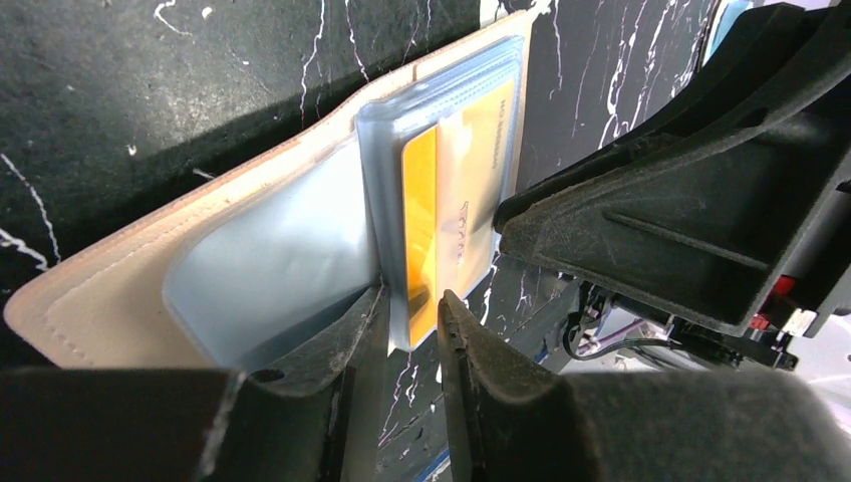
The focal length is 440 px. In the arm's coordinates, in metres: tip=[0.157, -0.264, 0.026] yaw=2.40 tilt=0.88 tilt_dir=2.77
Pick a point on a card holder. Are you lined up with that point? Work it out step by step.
Card holder: pixel (100, 301)
Going straight down, the gripper lands at: (410, 297)
Offset right in the picture ≈ -0.077 m
Offset up in the picture ≈ 0.042 m
Picture right, in the arm's axes = (cos(yaw), sin(yaw)) = (cos(2.40), sin(2.40)) = (-0.737, 0.675)
Picture up, in the arm's axes = (-sin(yaw), cos(yaw)) = (-0.675, -0.737)
Move = offset right × picture right + offset up × picture up = -0.077 × (-0.737, 0.675) + 0.042 × (-0.675, -0.737) = (0.028, -0.083) m
Target = tip + move = (0.157, -0.264) + (0.028, -0.083) = (0.185, -0.347) m
Distance to move = √(0.028² + (-0.083)²) = 0.088 m
Lined up (within 0.02 m)? 0.088 ≥ 0.02, so no
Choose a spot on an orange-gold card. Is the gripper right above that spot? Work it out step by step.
Orange-gold card: pixel (419, 221)
Going straight down, the gripper lands at: (410, 297)
Offset right in the picture ≈ 0.003 m
Offset up in the picture ≈ 0.030 m
Picture right, in the arm's axes = (cos(yaw), sin(yaw)) = (cos(2.40), sin(2.40)) = (-0.737, 0.675)
Picture up, in the arm's axes = (-sin(yaw), cos(yaw)) = (-0.675, -0.737)
Move = offset right × picture right + offset up × picture up = 0.003 × (-0.737, 0.675) + 0.030 × (-0.675, -0.737) = (-0.022, -0.020) m
Target = tip + move = (0.157, -0.264) + (-0.022, -0.020) = (0.135, -0.284) m
Distance to move = √((-0.022)² + (-0.020)²) = 0.030 m
Lined up (within 0.02 m)? 0.030 ≥ 0.02, so no
